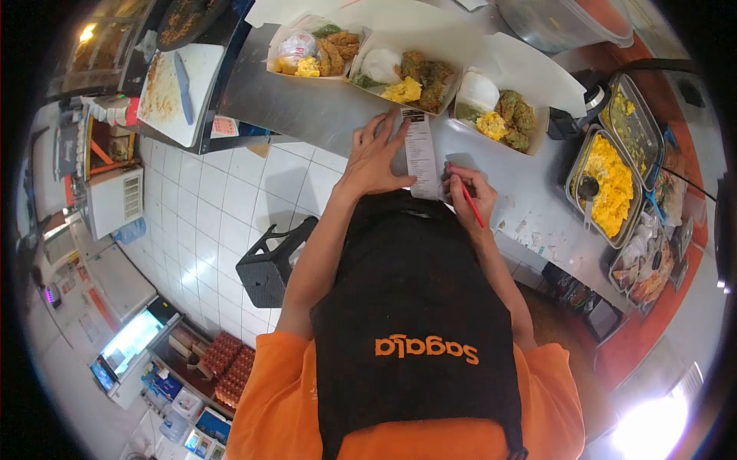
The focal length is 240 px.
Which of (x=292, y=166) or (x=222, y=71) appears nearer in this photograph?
(x=222, y=71)

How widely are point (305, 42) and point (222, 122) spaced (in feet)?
2.043

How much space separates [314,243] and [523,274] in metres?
1.545

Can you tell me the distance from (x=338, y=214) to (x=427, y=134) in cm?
22.9

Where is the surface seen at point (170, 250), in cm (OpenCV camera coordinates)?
(-217.5, 20.2, 176.7)

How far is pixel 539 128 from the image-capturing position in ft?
1.219

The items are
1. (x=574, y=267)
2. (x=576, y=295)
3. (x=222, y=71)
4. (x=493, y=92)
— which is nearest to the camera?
(x=493, y=92)

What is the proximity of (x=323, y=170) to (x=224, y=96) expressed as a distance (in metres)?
0.891

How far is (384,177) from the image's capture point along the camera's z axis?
1.358ft

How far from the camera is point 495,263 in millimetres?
388

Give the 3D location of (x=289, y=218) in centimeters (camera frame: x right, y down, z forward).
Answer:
(-55.9, -8.4, 145.9)

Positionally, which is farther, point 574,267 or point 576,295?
point 576,295

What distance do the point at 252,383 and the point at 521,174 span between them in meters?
0.601

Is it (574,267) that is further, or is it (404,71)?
(574,267)

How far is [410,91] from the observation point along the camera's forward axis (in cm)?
35.1

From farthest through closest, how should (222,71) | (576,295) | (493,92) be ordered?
(576,295), (222,71), (493,92)

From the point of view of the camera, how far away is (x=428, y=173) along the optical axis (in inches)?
17.91

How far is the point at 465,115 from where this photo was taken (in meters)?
0.398

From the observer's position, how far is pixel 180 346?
1.837 meters

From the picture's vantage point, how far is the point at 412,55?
335 millimetres

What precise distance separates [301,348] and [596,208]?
651mm

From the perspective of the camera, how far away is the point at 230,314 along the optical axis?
6.394ft

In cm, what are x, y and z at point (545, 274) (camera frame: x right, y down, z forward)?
(118.5, 30.1, 130.5)
